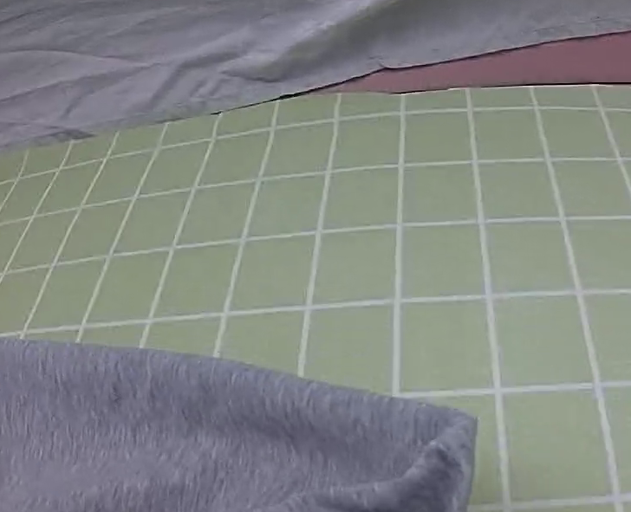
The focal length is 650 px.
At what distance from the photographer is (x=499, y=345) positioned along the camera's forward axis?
0.237 metres

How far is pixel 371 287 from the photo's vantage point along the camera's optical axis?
0.273m

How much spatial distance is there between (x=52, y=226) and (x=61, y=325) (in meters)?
0.086

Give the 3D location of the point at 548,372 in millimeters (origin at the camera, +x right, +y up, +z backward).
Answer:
(85, -42, -223)

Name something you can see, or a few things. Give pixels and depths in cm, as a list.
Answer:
- mat [613,307]: 23.8 cm

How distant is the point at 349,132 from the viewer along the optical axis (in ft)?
1.168

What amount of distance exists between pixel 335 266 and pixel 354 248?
13mm

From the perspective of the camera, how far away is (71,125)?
1.409ft

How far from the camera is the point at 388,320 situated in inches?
10.15

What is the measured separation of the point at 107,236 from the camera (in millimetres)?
342

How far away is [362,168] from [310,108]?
0.231ft

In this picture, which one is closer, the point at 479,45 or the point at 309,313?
the point at 309,313

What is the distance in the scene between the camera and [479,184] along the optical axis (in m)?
0.305

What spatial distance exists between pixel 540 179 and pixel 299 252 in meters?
0.121

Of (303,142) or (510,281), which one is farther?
(303,142)

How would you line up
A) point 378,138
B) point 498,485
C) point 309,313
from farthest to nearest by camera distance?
point 378,138
point 309,313
point 498,485

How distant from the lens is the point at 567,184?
0.295 metres

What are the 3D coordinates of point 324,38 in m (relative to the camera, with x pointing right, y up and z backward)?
(0.001, 0.129, -0.370)
